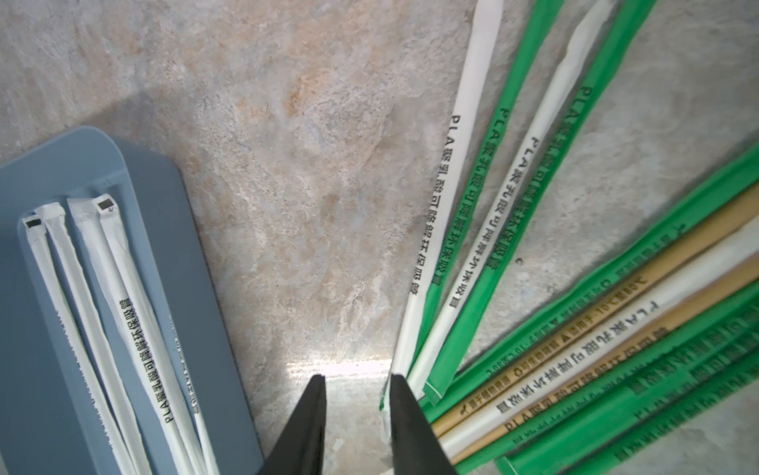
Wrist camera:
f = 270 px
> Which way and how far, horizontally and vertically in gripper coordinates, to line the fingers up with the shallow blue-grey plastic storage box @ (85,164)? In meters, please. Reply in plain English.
The alignment correction needed for the shallow blue-grey plastic storage box @ (85,164) in the gripper frame is 0.184 meters left and 0.051 meters up.
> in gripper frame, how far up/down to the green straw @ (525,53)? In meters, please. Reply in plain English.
The up/down move of the end effector in its own frame that lines it up with the green straw @ (525,53) is 0.105 meters up.
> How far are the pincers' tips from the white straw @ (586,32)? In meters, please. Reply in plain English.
From the fingertips, the distance to the white straw @ (586,32) comes to 0.178 meters.
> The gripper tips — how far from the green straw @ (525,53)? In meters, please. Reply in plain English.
The green straw @ (525,53) lies roughly 0.158 meters from the fingertips.
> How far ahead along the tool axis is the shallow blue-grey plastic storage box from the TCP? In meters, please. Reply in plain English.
The approach-axis offset between the TCP and the shallow blue-grey plastic storage box is 0.109 meters.
